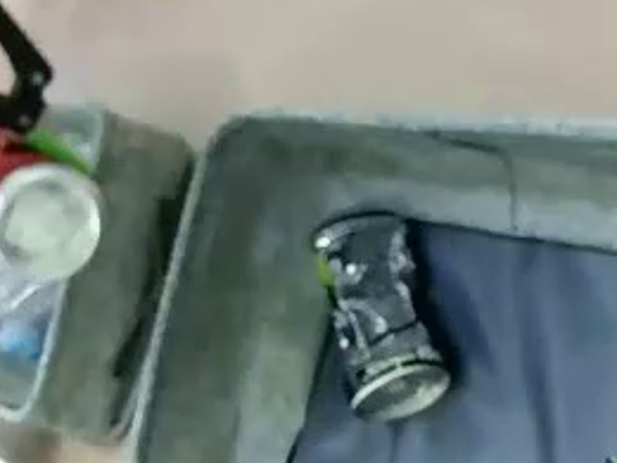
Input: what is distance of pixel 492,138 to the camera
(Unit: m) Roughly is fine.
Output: 0.36 m
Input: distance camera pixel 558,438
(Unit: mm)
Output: 362 mm
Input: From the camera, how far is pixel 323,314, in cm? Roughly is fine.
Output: 47 cm
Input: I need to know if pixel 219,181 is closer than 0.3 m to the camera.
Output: no
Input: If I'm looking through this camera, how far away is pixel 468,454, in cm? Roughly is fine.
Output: 39 cm
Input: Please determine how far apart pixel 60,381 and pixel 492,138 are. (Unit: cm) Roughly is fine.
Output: 32 cm
